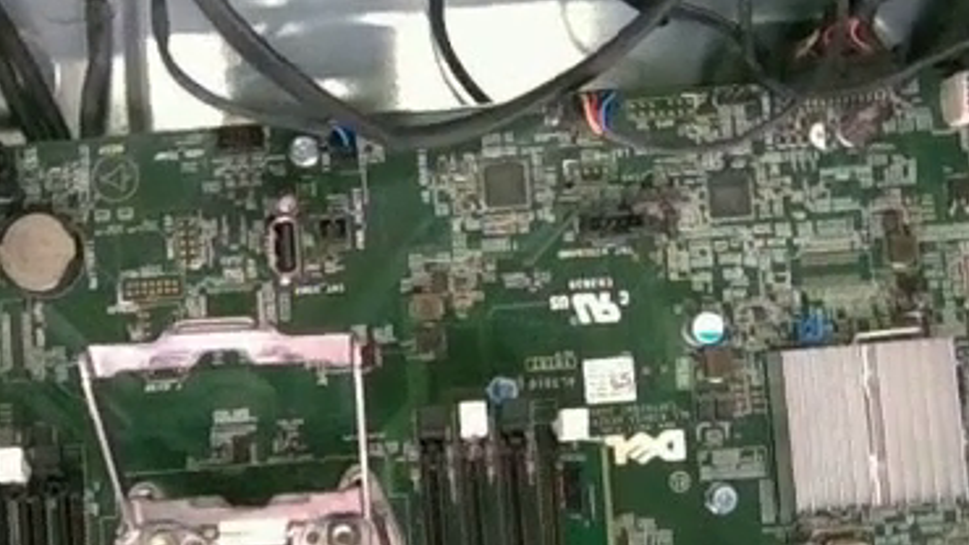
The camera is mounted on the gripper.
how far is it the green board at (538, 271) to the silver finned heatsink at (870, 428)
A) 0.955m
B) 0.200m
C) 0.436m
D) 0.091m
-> D
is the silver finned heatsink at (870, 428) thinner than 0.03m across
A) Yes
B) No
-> B
